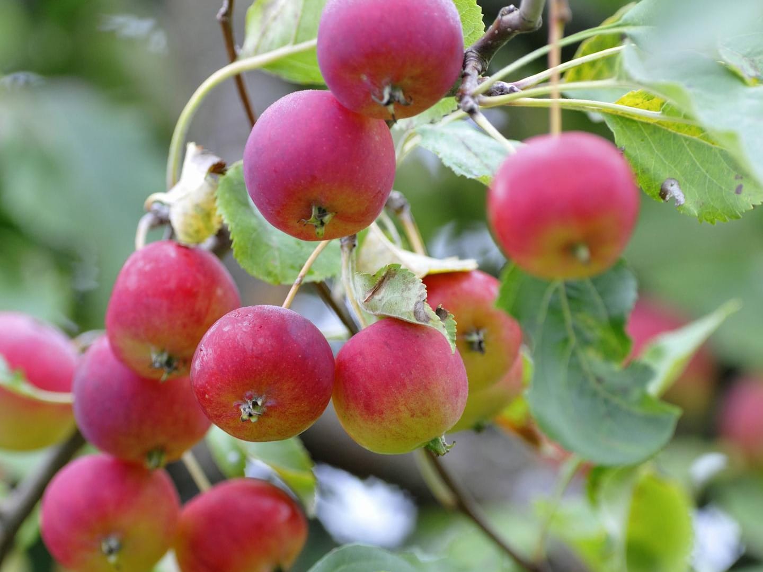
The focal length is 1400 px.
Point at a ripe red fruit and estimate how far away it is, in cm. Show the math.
Position in the image: (318, 166)
Opposite edges: (251, 131), (383, 202)
Span in the image = √((383 - 251)² + (202 - 131)²) = 150 px
Actual span ≈ 2.8 cm
Distance = focal length · actual span / span in the image = 1400 · 2.8 / 150 = 26.1 cm
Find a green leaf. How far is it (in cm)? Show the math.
Position in the image: (588, 366)
Opposite edges: (515, 267), (633, 462)
Span in the image = √((633 - 515)² + (462 - 267)²) = 228 px
Actual span ≈ 5.4 cm
Distance = focal length · actual span / span in the image = 1400 · 5.4 / 228 = 33.2 cm
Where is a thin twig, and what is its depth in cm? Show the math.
Position in the image: (304, 273)
Opposite edges: (283, 306), (324, 240)
Span in the image = √((324 - 283)² + (306 - 240)²) = 78 px
Actual span ≈ 1.6 cm
Distance = focal length · actual span / span in the image = 1400 · 1.6 / 78 = 28.7 cm
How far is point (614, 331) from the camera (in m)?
0.33
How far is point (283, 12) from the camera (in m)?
0.31
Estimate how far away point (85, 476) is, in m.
0.32
